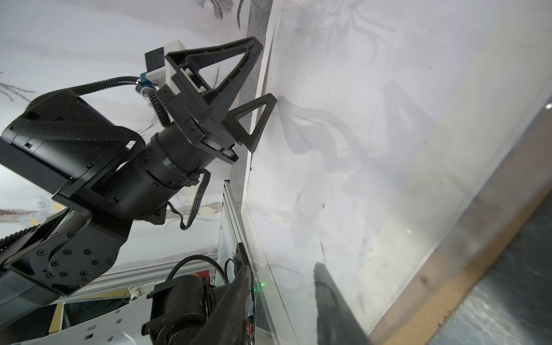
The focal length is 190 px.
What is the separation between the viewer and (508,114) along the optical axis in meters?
0.08

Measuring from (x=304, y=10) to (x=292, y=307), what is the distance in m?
0.32

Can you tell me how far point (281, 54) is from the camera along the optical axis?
26.2cm

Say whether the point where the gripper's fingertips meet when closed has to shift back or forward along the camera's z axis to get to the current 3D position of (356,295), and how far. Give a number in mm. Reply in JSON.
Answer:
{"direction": "forward", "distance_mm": 55}

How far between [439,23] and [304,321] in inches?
10.27

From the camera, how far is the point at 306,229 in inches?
8.17

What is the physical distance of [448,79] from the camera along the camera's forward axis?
96 mm

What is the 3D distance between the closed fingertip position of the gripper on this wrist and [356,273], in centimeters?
8.3

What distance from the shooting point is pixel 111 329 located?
25.6 cm

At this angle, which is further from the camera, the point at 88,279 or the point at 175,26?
the point at 175,26

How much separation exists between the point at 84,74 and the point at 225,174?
0.36 metres

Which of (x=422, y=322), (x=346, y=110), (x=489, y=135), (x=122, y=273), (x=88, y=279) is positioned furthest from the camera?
(x=122, y=273)

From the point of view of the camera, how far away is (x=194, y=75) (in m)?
0.17

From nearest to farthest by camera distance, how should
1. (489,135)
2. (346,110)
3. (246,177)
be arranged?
(489,135) < (346,110) < (246,177)

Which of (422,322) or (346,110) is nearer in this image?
(422,322)

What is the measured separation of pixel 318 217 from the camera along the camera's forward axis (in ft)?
0.62

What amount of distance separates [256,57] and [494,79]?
159 millimetres

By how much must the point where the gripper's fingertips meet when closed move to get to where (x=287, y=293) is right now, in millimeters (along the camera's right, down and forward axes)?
(7, 101, 152)

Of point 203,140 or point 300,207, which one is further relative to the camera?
point 300,207

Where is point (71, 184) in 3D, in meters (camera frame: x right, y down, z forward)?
(-0.183, 0.015, 0.169)

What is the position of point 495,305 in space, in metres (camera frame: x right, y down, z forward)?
(0.092, 0.057, 0.084)

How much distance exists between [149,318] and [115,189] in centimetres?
18.9

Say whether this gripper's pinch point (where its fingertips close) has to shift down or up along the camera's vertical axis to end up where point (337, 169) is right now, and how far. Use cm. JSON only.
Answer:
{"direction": "up", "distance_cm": 4.7}

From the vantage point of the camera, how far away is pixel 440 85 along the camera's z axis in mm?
99

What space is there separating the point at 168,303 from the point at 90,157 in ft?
0.73

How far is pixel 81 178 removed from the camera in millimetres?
170

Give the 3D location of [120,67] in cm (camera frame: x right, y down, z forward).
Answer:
(-32.8, -18.7, 39.5)
